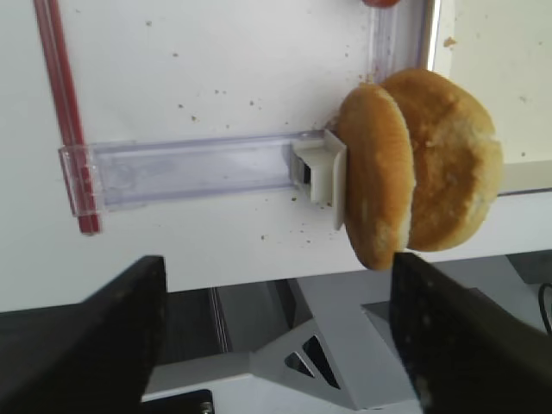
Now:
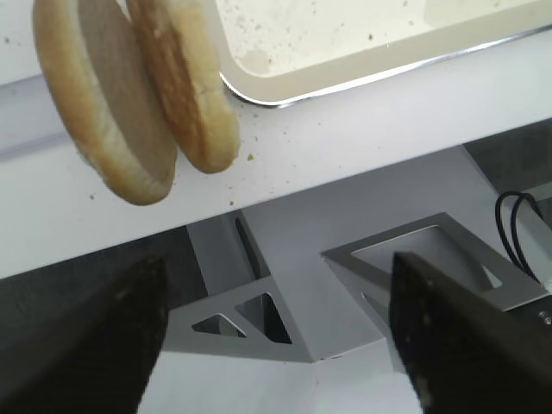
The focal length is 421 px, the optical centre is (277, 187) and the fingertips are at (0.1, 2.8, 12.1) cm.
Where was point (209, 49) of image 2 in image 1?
[498, 174]
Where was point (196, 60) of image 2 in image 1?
[486, 181]
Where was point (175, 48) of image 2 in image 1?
[455, 163]
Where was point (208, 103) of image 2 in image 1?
[477, 209]
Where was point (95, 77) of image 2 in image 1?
[414, 181]
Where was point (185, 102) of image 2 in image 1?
[431, 197]
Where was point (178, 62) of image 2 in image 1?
[453, 172]
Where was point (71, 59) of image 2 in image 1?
[406, 168]
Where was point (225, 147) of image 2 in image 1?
[462, 239]
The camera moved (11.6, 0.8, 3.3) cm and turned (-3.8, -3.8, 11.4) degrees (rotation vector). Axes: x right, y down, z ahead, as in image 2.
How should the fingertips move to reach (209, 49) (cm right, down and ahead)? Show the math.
Match in image 1: (498, 174)
Lens distortion: small
Without the rotation = (498, 174) rotated by (3.8, 3.8, -11.4) degrees = (527, 97)
Parallax in x = 527 - 209 = 318 px
Pixels from centre = 527 - 277 = 250 px
Depth = (focal length * move right - pixels from centre * move ahead) / parallax = (421 * 11.6 - 250 * 3.3) / 318 = (4883.6 - 825) / 318 = 4058.6 / 318 = 12.8 cm
Right of the camera = (x - centre x) * depth / focal length = (209 - 277) * 12.8 / 421 = -2.1 cm
Down from the camera = (y - centre y) * depth / focal length = (49 - 187) * 12.8 / 421 = -4.2 cm
From the fingertips = (right, down, depth) - fingertips = (-2.1, -4.2, 12.8) - (0.1, 2.8, 12.1) = (-2.2, -7.0, 0.7) cm
Between the fingers? no
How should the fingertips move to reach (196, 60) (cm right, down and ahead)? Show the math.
Match in image 1: (486, 181)
Lens distortion: small
Without the rotation = (486, 181) rotated by (3.8, 3.8, -11.4) degrees = (515, 107)
Parallax in x = 515 - 196 = 319 px
Pixels from centre = 515 - 277 = 238 px
Depth = (focal length * move right - pixels from centre * move ahead) / parallax = (421 * 11.6 - 238 * 3.3) / 319 = (4883.6 - 785.4) / 319 = 4098.2 / 319 = 12.8 cm
Right of the camera = (x - centre x) * depth / focal length = (196 - 277) * 12.8 / 421 = -2.5 cm
Down from the camera = (y - centre y) * depth / focal length = (60 - 187) * 12.8 / 421 = -3.9 cm
From the fingertips = (right, down, depth) - fingertips = (-2.5, -3.9, 12.8) - (0.1, 2.8, 12.1) = (-2.6, -6.7, 0.7) cm
Between the fingers? no
